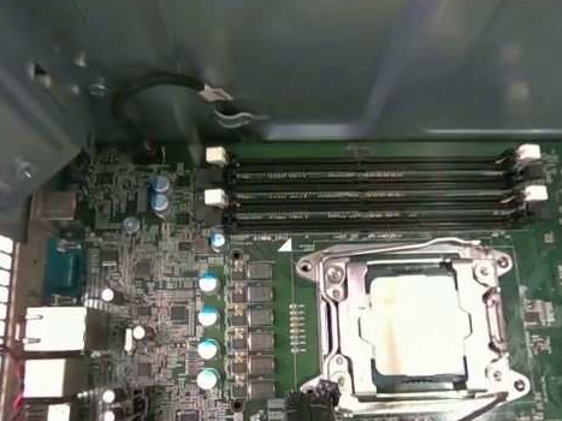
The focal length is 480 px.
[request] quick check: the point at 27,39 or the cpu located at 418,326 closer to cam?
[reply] the point at 27,39
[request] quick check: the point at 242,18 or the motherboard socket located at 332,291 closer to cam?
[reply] the point at 242,18
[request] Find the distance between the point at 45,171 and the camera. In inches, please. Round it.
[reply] Looks like 7 inches.
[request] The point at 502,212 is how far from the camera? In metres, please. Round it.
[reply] 0.23 metres or so.
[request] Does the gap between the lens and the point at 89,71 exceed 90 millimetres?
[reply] Yes
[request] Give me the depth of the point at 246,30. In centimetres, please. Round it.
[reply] I'd say 16 centimetres.
